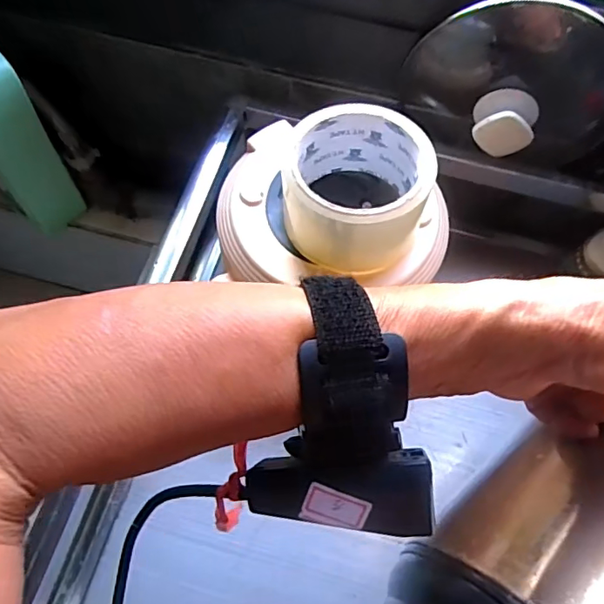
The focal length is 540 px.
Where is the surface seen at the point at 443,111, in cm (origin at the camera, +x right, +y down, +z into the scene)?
(11.6, -15.5, 44.0)

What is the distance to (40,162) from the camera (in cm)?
49.9

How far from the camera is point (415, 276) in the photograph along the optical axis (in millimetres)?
360

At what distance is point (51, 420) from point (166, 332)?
0.129 ft

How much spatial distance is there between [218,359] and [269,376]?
0.02 meters

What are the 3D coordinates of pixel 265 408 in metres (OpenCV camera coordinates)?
(-0.012, 0.034, 0.171)

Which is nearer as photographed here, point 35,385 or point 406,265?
point 35,385

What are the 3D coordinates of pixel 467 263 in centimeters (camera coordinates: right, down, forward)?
(15.6, -3.7, 50.8)

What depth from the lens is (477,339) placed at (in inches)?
7.38

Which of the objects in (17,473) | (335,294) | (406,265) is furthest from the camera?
(406,265)

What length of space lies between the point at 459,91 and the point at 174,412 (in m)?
0.38

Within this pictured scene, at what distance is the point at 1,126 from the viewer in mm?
436

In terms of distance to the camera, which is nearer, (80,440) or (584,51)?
(80,440)

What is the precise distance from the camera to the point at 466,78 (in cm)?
42.8

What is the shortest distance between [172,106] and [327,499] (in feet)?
1.41

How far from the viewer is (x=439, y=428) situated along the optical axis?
444 mm

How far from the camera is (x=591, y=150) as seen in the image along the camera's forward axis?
1.371 ft

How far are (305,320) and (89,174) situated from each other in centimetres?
46.2

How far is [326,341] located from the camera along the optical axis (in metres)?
0.17

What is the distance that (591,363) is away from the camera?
195 mm

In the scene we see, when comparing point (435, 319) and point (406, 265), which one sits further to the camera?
point (406, 265)

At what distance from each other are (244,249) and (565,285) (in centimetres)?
20.8

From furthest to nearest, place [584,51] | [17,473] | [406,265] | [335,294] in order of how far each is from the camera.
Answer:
[584,51] > [406,265] > [335,294] > [17,473]
